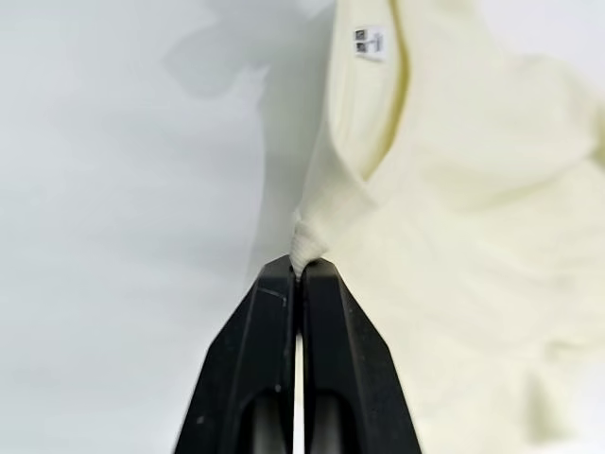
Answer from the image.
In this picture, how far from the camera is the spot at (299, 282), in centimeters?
Close to 7.9 cm.
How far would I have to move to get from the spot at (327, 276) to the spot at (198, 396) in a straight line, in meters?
Close to 0.039 m.
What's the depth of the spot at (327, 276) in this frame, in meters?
Roughly 0.075 m from the viewpoint.
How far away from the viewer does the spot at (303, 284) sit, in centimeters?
Roughly 7.5 cm.
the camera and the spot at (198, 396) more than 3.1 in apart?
no
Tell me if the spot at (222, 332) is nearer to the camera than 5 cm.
no
